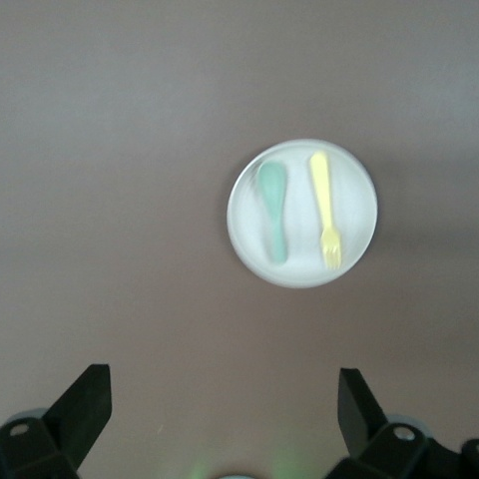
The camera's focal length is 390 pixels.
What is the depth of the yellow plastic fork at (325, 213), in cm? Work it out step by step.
Actual size ~ 16.7 cm
Opposite edges: (317, 152), (334, 269)
Apparent size = sqrt((334 - 317)**2 + (269 - 152)**2) = 118 px
Distance from the camera = focal length * actual size / apparent size = 390 * 16.7 / 118 = 55.2 cm
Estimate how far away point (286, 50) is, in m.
0.486
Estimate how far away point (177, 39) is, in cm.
48.6
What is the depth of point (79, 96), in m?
0.507
